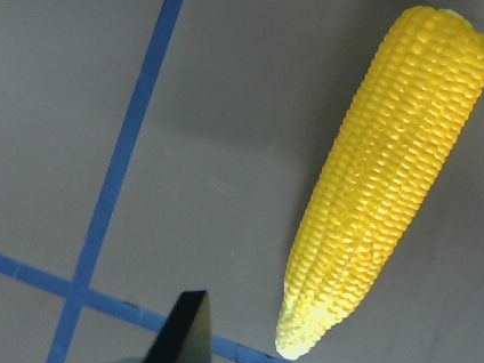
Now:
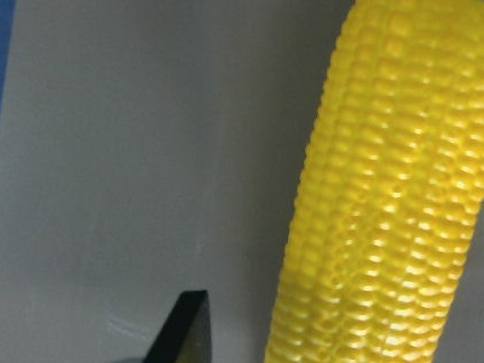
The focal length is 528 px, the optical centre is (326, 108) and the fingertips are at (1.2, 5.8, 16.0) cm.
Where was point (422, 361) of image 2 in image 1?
[395, 230]
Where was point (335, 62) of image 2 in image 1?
[380, 48]
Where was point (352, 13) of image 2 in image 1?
[397, 21]
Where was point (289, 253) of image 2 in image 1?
[332, 155]
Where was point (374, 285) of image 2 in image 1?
[377, 177]
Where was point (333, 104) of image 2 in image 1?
[375, 73]
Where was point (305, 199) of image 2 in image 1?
[347, 125]
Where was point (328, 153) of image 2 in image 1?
[366, 100]
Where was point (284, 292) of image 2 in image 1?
[325, 175]
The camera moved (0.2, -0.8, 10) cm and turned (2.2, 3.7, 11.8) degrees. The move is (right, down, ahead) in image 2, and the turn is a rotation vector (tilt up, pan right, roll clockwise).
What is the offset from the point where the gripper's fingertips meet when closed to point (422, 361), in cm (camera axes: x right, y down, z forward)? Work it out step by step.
Same point in image 1: (395, 230)
Lens distortion: small
Corrected for the turn = (395, 230) rotated by (-2.2, -3.7, -11.8) degrees = (387, 237)
Shift in y = 237 - 361 = -124 px
Pixels from centre = 237 - 108 = 129 px
Depth = (focal length × move down - pixels from centre × move ahead) / shift = (528 × (-0.8) - 129 × 10) / (-124) = (-422.4 - 1290) / (-124) = -1712.4 / (-124) = 13.8 cm
Right of the camera = (x - centre x) × depth / focal length = (422 - 326) × 13.8 / 528 = 2.5 cm
Down from the camera = (y - centre y) × depth / focal length = (361 - 108) × 13.8 / 528 = 6.6 cm
From the fingertips = (right, down, depth) - fingertips = (2.5, 6.6, 13.8) - (1.2, 5.8, 16.0) = (1.3, 0.8, -2.2) cm
Between the fingers? yes
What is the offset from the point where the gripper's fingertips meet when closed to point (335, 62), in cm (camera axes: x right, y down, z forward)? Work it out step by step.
Same point in image 1: (380, 48)
Lens distortion: small
Corrected for the turn = (380, 48) rotated by (-2.2, -3.7, -11.8) degrees = (335, 62)
Shift in x = 335 - 335 = 0 px, too small to triangulate
Depth by eye ≈ 14.7 cm
Right of the camera = (x - centre x) × depth / focal length = (335 - 326) × 14.7 / 528 = 0.3 cm
Down from the camera = (y - centre y) × depth / focal length = (62 - 108) × 14.7 / 528 = -1.3 cm
From the fingertips = (right, down, depth) - fingertips = (0.3, -1.3, 14.7) - (1.2, 5.8, 16.0) = (-0.9, -7.1, -1.3) cm
Between the fingers? no
